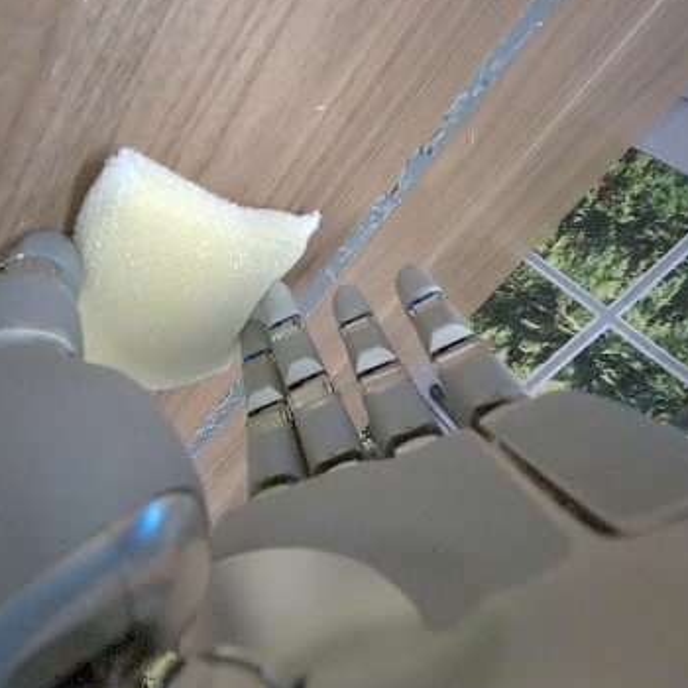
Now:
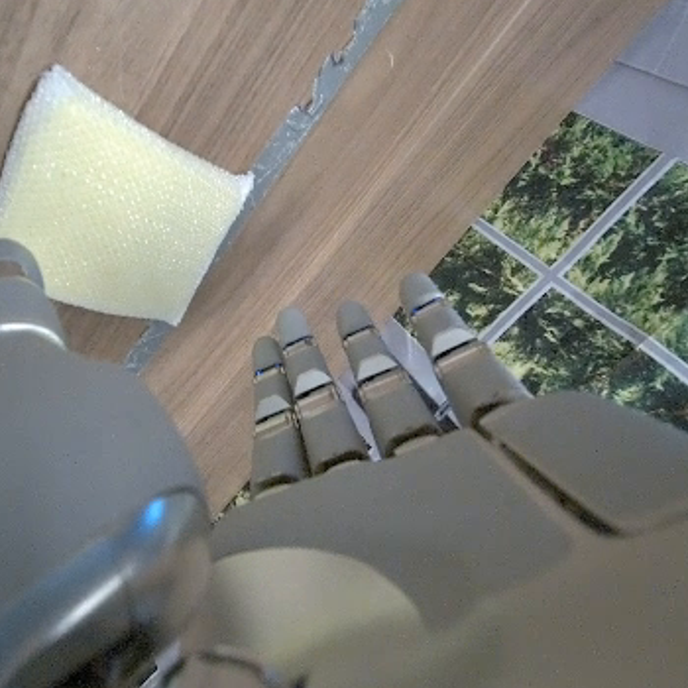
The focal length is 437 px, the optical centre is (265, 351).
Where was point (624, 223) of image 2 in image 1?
[687, 266]
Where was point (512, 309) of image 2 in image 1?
[567, 348]
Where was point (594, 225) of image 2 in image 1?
[655, 266]
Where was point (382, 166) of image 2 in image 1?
[451, 226]
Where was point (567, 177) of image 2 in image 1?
[626, 215]
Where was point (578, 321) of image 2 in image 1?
[637, 364]
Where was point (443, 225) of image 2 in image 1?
[499, 264]
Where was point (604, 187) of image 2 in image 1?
[666, 228]
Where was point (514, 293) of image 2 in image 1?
[569, 332]
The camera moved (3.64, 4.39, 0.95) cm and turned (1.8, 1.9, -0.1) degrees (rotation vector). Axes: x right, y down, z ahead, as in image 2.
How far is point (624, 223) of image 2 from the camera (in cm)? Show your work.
In image 1: (687, 266)
Lens distortion: small, but non-square pixels can throw off triangulation
Depth ≈ 35.2 cm
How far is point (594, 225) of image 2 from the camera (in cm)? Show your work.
In image 1: (655, 266)
Lens distortion: small, but non-square pixels can throw off triangulation
Depth ≈ 36.4 cm
